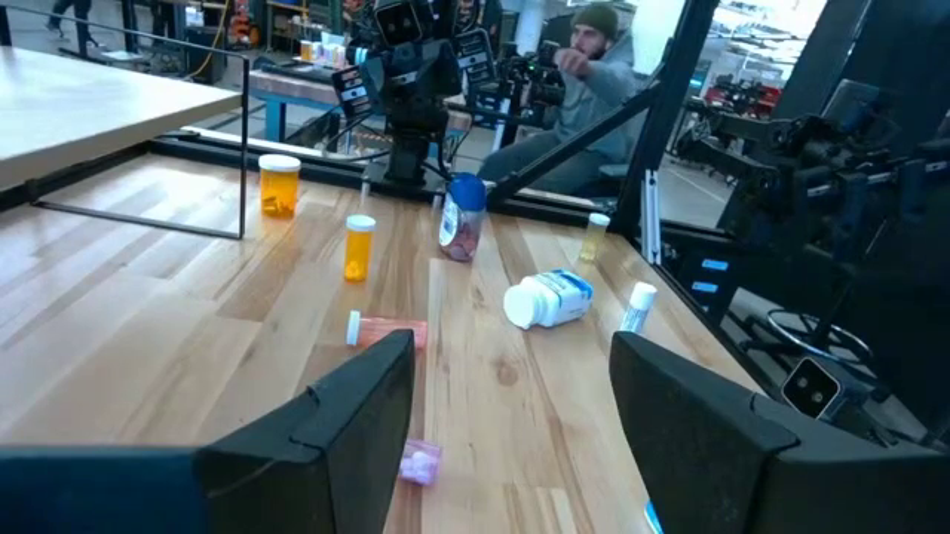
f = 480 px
> If the gripper slid straight sideways into the pink bottle at x=367, y=328, which side of the pink bottle at x=367, y=328, as the camera sees it, would take the hit, left or right?
(a) right
(b) left
(a) right
> After the wrist spins the camera half a turn around its viewing axis, where would the pink bottle at x=367, y=328 be relative to the white bottle at x=549, y=301: left or right?
(a) right
(b) left
(a) right
> Would at least one of these be false in the camera view: 'the white bottle at x=549, y=301 is right of the gripper', 'the gripper is left of the white bottle at x=549, y=301'?
(a) yes
(b) no
(b) no
